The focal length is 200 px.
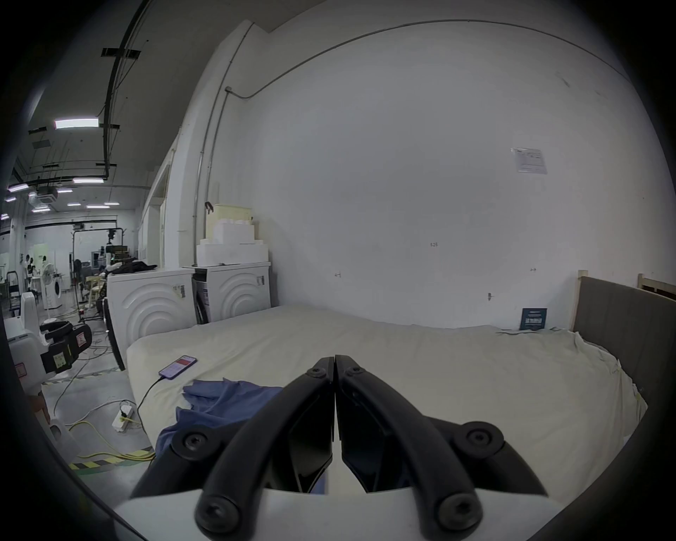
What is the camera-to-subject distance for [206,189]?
1.796 metres

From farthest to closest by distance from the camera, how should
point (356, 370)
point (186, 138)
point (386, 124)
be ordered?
point (186, 138) → point (386, 124) → point (356, 370)

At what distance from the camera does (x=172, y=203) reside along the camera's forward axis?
171.7 cm

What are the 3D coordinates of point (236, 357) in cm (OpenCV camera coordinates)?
(-40.0, 33.9, 67.8)

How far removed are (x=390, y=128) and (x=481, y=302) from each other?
123.9 centimetres

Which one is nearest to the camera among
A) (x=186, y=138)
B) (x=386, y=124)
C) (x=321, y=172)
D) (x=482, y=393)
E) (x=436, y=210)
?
(x=482, y=393)

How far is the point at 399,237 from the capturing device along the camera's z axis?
1164 millimetres

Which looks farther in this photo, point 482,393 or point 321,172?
point 321,172

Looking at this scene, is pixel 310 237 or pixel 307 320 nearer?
pixel 307 320

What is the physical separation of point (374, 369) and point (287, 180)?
5.192 ft

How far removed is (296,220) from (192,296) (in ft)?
3.176

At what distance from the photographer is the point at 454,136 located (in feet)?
2.972

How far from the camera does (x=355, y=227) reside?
51.51 inches

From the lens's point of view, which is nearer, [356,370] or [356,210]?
[356,370]

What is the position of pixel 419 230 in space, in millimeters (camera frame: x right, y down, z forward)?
(476, -236, 1098)

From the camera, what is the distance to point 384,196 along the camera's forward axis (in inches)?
46.72

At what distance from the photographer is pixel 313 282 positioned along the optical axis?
1520 mm

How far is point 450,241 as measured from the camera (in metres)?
1.009

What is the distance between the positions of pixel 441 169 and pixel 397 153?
307 mm

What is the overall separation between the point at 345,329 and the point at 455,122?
1.430m

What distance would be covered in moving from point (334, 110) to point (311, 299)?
1560mm

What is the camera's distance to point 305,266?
1552 mm

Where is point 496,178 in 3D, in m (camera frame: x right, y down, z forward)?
(0.898, -0.528, 0.821)
